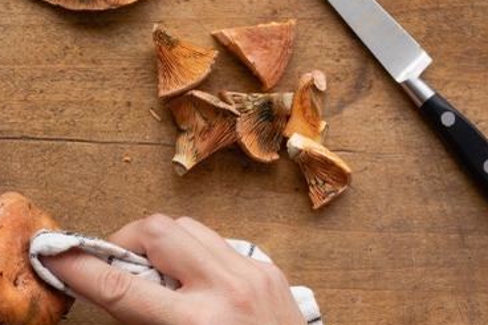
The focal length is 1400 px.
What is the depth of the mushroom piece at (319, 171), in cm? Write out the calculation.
Endpoints: (295, 133), (328, 204)
Real size ≈ 4.0 cm
Size in pixels = √((328 − 295)² + (204 − 133)²) = 78 px
Depth = focal length × real size / size in pixels = 1400 × 4.0 / 78 = 71.8 cm
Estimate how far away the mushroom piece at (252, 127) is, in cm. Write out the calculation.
Endpoints: (220, 95), (292, 95)
Real size ≈ 3.6 cm
Size in pixels = 292 − 220 = 72 px
Depth = focal length × real size / size in pixels = 1400 × 3.6 / 72 = 70.0 cm
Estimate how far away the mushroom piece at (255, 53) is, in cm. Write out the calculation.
Endpoints: (211, 34), (296, 34)
Real size ≈ 4.2 cm
Size in pixels = 296 − 211 = 85 px
Depth = focal length × real size / size in pixels = 1400 × 4.2 / 85 = 69.2 cm
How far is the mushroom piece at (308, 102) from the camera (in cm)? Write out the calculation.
Endpoints: (319, 70), (303, 136)
Real size ≈ 3.5 cm
Size in pixels = √((319 − 303)² + (136 − 70)²) = 68 px
Depth = focal length × real size / size in pixels = 1400 × 3.5 / 68 = 72.1 cm
